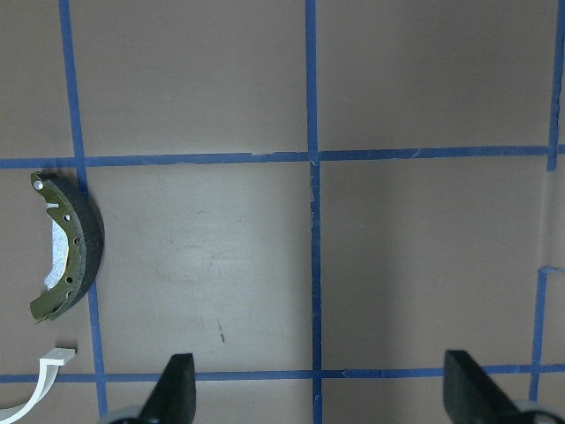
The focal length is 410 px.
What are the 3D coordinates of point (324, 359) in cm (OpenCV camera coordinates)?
(4.4, 16.1, 45.1)

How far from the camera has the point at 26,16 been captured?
39.9 cm

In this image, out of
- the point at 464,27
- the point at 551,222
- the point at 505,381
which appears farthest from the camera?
the point at 505,381

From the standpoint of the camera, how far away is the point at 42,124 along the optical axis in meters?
0.415

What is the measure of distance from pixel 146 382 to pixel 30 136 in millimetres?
291

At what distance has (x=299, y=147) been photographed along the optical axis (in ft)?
1.367

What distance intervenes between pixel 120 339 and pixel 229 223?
17.8cm

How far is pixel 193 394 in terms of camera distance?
0.144 meters

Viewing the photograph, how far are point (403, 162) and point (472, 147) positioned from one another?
0.235 feet

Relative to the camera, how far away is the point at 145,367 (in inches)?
17.90

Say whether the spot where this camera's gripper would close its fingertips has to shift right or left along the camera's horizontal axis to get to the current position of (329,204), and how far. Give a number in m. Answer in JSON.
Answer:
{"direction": "right", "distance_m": 0.034}

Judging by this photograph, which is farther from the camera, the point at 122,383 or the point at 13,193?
the point at 122,383

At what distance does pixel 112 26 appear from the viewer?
40.0 cm

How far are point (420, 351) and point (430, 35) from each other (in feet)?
1.076

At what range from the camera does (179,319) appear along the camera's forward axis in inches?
17.55

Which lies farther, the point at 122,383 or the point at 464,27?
the point at 122,383

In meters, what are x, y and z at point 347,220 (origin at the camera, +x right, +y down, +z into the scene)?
(0.065, 0.007, 0.428)

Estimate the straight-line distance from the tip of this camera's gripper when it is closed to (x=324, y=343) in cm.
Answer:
30.2

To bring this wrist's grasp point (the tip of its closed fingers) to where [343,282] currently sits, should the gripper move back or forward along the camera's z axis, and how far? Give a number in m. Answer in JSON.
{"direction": "forward", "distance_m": 0.278}

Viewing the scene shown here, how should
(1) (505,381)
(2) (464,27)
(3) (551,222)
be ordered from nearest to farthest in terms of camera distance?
(2) (464,27) → (3) (551,222) → (1) (505,381)

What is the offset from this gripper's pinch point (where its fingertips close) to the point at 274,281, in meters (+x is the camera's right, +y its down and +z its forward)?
(-0.024, 0.015, 0.278)

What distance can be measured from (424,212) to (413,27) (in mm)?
183

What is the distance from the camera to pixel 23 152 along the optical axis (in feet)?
1.377

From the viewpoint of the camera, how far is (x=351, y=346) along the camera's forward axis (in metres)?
0.449

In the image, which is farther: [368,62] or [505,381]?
[505,381]

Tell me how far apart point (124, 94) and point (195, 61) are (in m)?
0.079

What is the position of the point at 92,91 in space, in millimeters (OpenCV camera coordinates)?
(-193, -122, 410)
